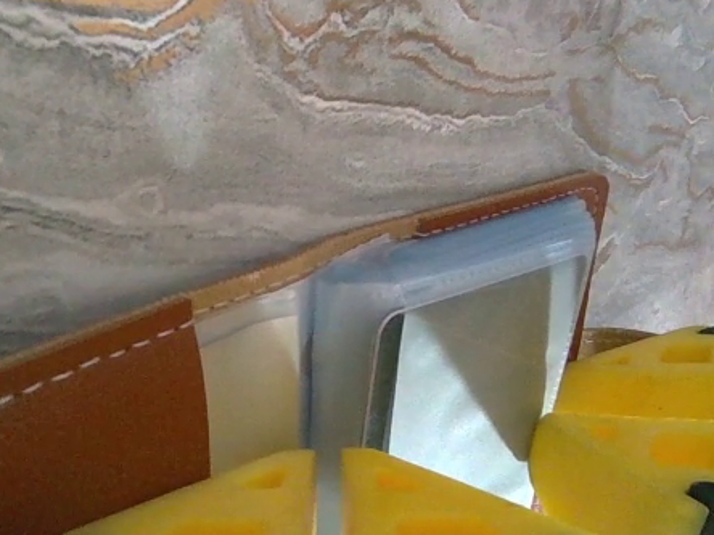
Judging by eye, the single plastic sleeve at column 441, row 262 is 97 mm from the camera.
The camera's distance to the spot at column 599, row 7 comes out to 120 mm.
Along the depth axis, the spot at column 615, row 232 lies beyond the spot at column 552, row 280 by 41 mm.
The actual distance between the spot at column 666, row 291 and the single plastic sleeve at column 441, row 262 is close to 126 mm.
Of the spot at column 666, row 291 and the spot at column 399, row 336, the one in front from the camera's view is the spot at column 399, row 336.
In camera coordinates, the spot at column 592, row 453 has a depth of 113 mm.
